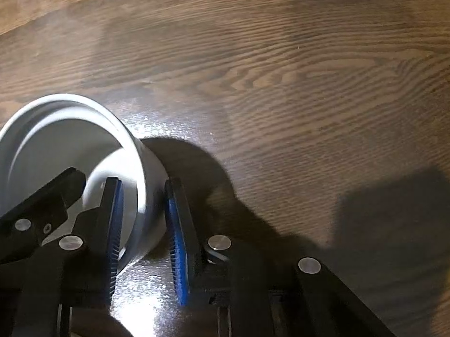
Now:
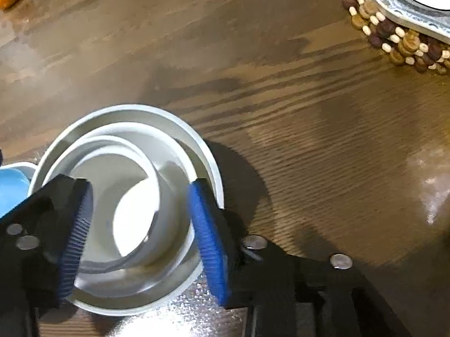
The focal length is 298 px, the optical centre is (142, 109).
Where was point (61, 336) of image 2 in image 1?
out of view
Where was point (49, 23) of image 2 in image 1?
[83, 11]
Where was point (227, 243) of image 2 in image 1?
on the gripper
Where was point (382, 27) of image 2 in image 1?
out of view
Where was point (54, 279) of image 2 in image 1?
on the gripper
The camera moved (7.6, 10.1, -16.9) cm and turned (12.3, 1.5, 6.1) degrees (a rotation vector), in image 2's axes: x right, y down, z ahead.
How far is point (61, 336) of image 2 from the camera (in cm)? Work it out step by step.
Same point in image 1: out of view, so can't triangulate
Estimated depth ≈ 19.8 cm
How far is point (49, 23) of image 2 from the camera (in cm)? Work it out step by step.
Same point in image 1: (83, 11)
Lens distortion: too large to triangulate
Estimated depth ≈ 40.4 cm
